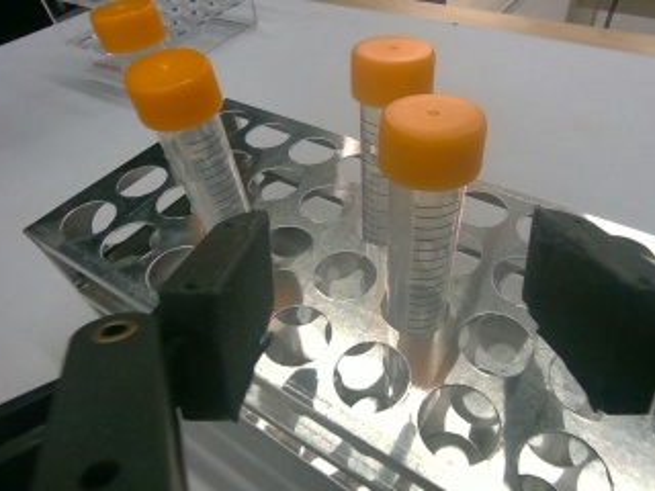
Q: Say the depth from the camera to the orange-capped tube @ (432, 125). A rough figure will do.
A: 8 centimetres
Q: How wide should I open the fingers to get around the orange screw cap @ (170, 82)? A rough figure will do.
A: 2 centimetres
